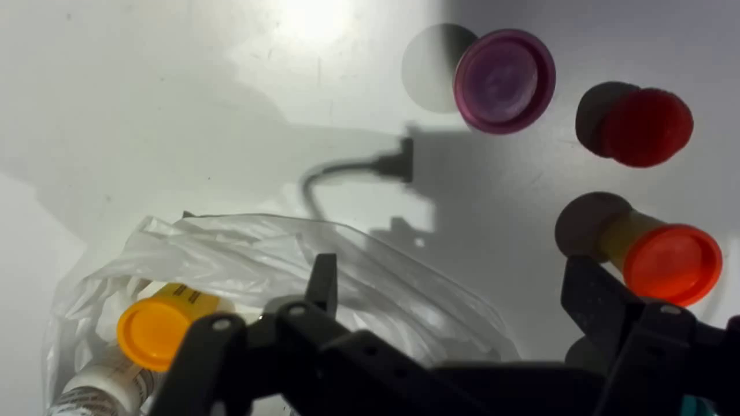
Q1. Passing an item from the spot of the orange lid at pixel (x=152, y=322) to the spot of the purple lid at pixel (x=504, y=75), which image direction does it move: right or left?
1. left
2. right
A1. 2

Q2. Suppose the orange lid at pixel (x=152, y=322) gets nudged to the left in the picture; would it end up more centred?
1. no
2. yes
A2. 1

